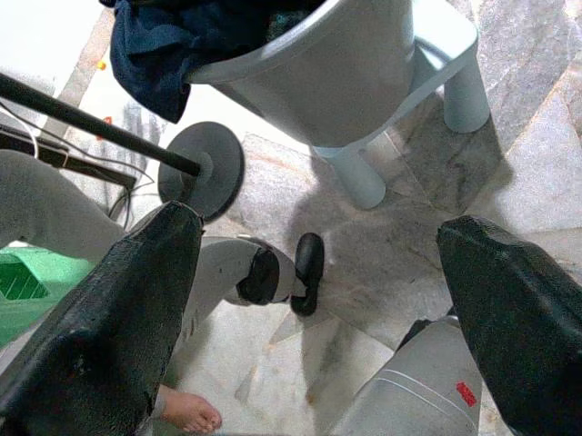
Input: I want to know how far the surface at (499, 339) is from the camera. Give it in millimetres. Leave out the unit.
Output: 74
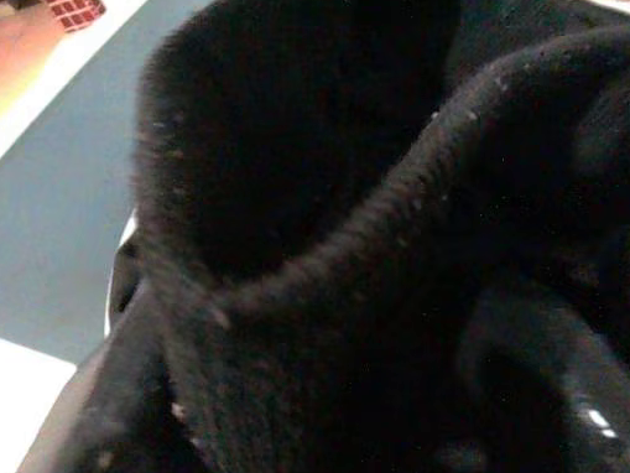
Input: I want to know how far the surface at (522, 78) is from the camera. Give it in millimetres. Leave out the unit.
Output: 65
